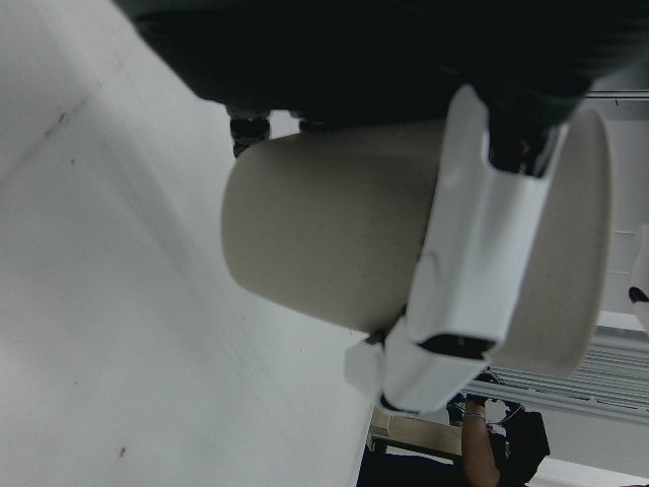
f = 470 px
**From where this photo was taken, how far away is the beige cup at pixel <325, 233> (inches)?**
4.4 in

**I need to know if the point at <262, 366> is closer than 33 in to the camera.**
yes

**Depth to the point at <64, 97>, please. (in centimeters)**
27.4 cm

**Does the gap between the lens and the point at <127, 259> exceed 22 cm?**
yes

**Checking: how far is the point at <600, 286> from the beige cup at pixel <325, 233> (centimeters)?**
5.9 cm

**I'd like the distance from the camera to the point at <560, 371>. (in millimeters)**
102 mm

